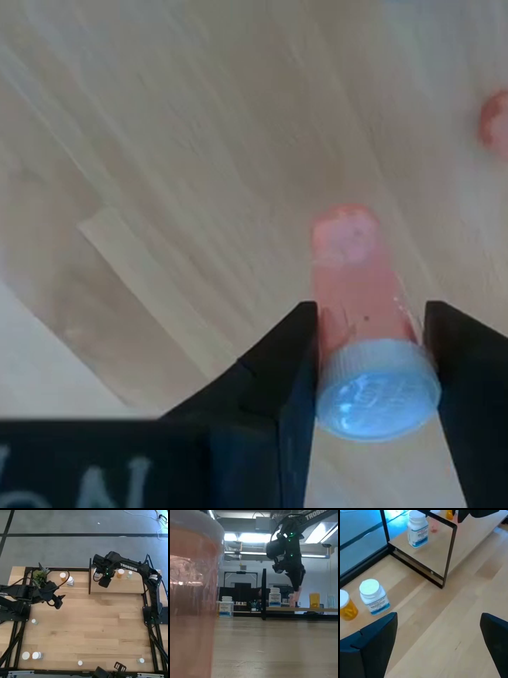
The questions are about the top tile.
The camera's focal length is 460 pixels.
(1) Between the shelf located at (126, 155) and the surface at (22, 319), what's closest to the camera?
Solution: shelf located at (126, 155)
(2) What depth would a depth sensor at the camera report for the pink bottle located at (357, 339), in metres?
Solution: 0.090
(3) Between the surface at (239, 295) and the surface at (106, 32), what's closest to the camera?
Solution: surface at (106, 32)
